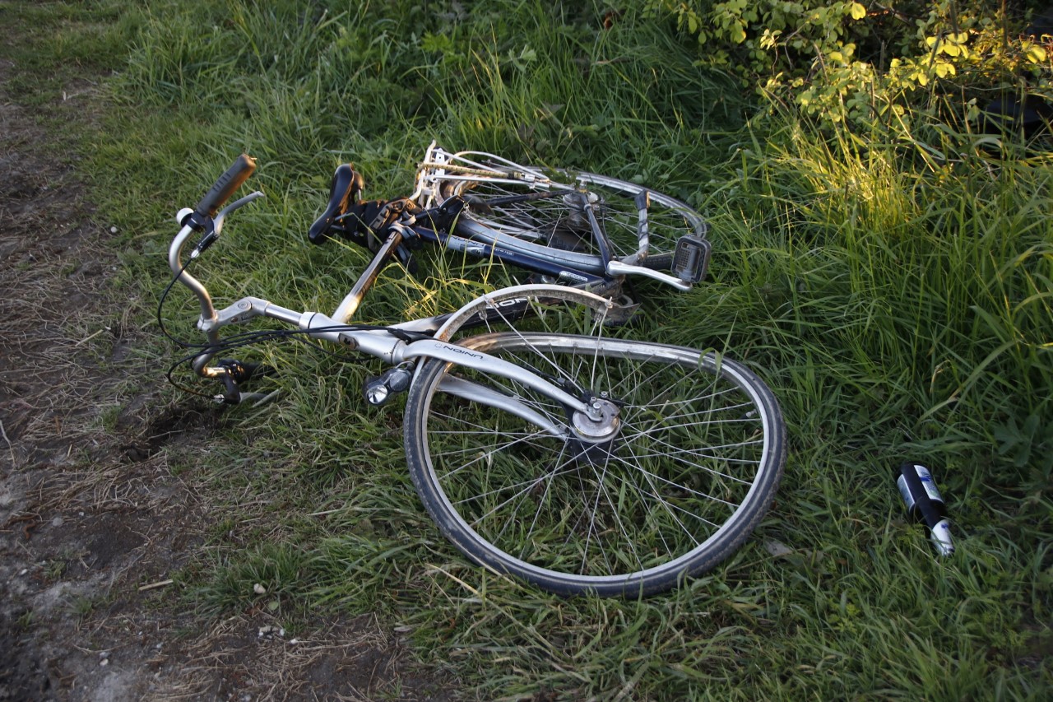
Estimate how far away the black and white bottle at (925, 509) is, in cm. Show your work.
Opposite edges: (906, 463), (948, 555)
Real size ~ 33.6 cm
Apparent size = sqrt((948 - 906)**2 + (555 - 463)**2) = 101 px
Focal length ~ 780 px
Depth = focal length * real size / apparent size = 780 * 33.6 / 101 = 259.5 cm
